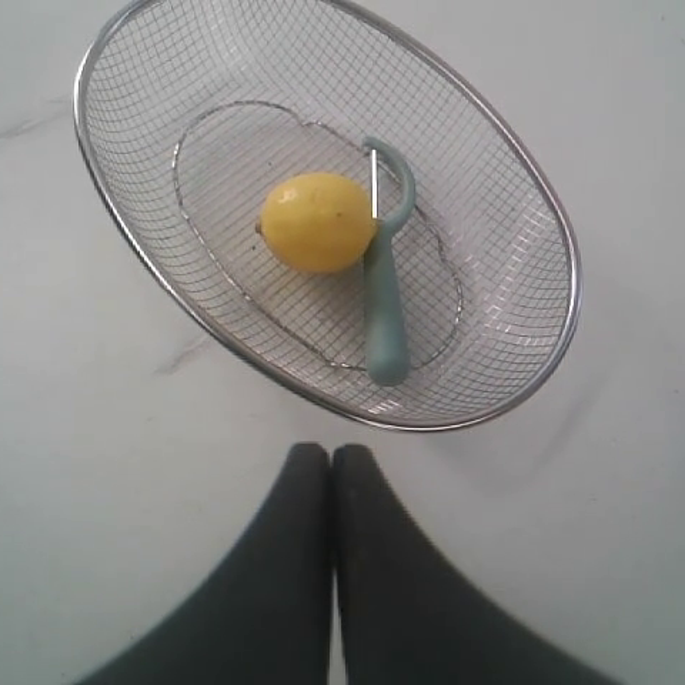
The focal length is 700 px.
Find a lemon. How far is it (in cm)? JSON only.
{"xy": [317, 224], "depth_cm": 37.0}
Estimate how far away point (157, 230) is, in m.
0.418
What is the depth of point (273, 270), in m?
0.424
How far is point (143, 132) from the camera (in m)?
0.437
